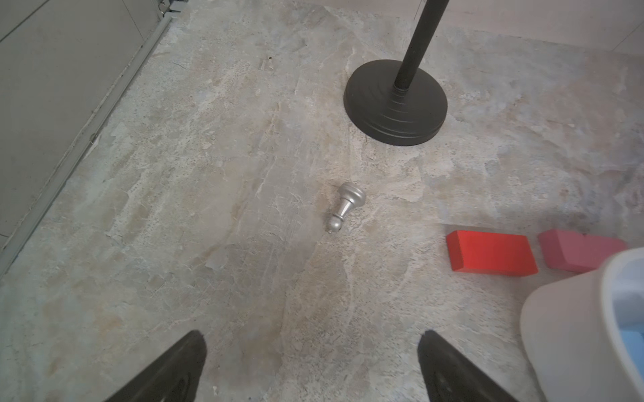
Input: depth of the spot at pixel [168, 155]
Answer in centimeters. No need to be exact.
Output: roughly 21 centimetres
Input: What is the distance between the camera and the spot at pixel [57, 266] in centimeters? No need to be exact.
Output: roughly 16 centimetres
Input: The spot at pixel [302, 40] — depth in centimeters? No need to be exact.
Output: roughly 29 centimetres
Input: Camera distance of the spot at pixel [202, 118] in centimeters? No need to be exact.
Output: roughly 23 centimetres
